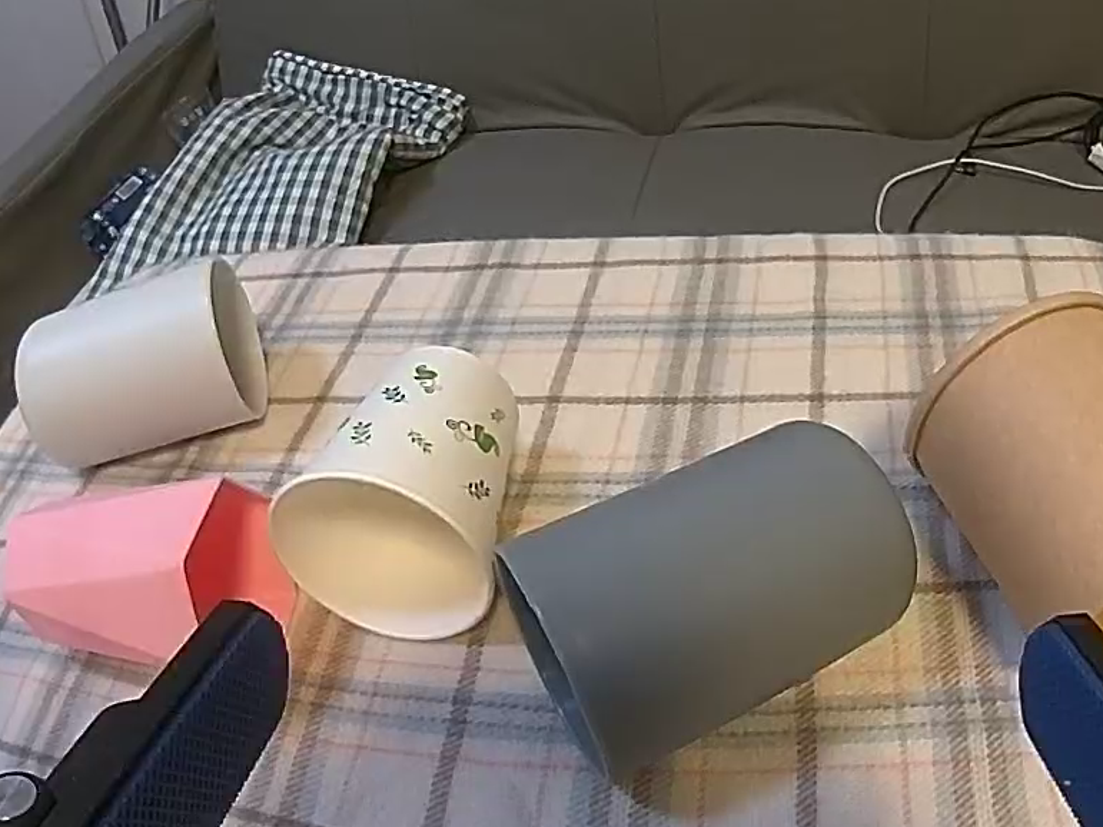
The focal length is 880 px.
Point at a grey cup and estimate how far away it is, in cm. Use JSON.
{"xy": [710, 585], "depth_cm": 20.8}
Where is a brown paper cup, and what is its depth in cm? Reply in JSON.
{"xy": [1075, 457], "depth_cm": 22.0}
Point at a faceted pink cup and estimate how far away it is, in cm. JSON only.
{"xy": [116, 564], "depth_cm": 22.7}
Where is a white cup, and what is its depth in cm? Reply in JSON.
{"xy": [138, 364], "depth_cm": 30.7}
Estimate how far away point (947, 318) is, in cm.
37.5
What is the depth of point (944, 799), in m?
0.217
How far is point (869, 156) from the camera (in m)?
0.886
